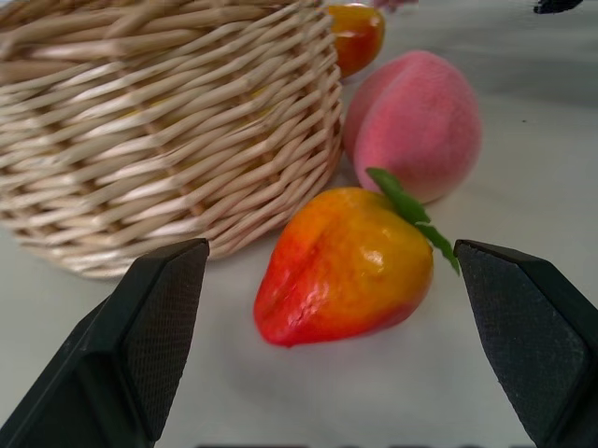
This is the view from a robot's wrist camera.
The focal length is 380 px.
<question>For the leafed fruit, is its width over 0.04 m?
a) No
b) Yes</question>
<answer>b</answer>
